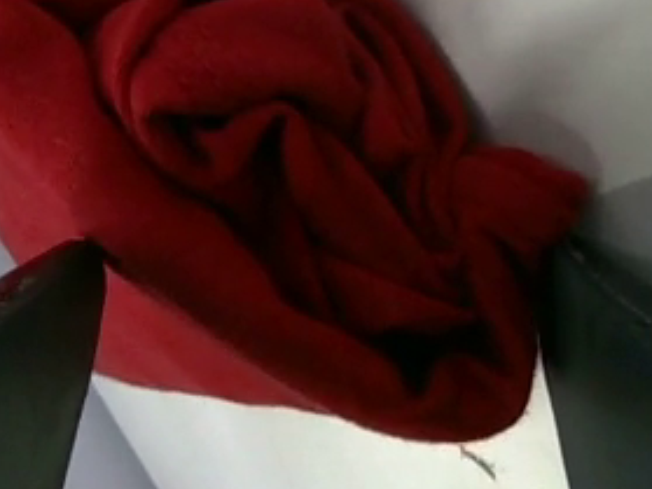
Can you estimate how far the surface at (176, 288) is from the surface at (382, 249)?
A. 6.0 centimeters
B. 3.0 centimeters
B

From where this photo was taken, how far away is the surface at (176, 288)?
A. 37.8 centimeters
B. 13.2 centimeters
C. 22.3 centimeters
B

how far is it the surface at (639, 448) to the surface at (45, 333)
A. 7.6 centimeters
B. 14.3 centimeters
C. 26.8 centimeters
D. 50.4 centimeters
A

In this image, which is closer: the surface at (639, 448) or the surface at (440, 139)?
A. the surface at (440, 139)
B. the surface at (639, 448)
B

Say the depth of the surface at (648, 139).
A. 20.4 centimeters
B. 12.0 centimeters
B

Is distance camera to the surface at (550, 338) smaller than 20 centimeters?
A. Yes
B. No
A

